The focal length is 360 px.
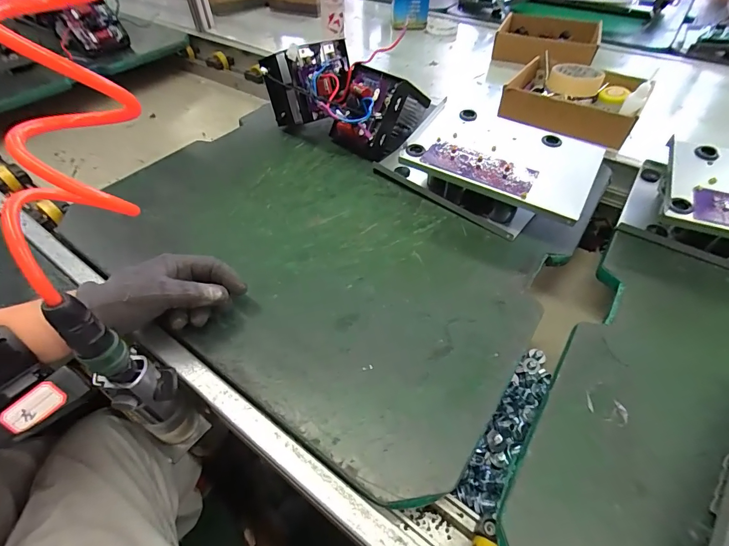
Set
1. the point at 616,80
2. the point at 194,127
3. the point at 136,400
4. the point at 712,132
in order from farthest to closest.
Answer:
1. the point at 712,132
2. the point at 194,127
3. the point at 616,80
4. the point at 136,400

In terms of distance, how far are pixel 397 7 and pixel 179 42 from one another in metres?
0.630

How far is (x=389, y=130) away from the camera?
558 mm

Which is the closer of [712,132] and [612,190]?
[612,190]

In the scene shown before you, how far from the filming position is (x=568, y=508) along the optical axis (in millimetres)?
271

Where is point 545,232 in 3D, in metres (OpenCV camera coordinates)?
(0.234, -0.053, 0.470)

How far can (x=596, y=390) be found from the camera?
329 millimetres

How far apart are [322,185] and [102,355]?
1.164ft

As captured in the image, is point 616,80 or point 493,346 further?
point 616,80

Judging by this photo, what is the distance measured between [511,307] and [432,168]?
0.200m

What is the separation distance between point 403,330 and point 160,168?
1.563ft

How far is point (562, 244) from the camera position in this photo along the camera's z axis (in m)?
0.455

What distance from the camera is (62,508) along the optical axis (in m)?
0.411

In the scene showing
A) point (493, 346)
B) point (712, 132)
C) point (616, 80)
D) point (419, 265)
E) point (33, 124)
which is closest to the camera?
point (33, 124)

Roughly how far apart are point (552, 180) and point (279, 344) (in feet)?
1.219

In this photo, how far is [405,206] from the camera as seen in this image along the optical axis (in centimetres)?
50.0

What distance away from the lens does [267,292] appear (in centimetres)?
40.1

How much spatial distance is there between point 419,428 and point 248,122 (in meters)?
0.603

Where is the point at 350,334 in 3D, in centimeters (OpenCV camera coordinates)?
(-1.5, 6.2, 37.1)

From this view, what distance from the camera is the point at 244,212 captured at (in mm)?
514

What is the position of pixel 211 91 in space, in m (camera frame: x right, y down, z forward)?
(-0.409, -0.485, 0.973)

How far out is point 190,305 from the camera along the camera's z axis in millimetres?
341
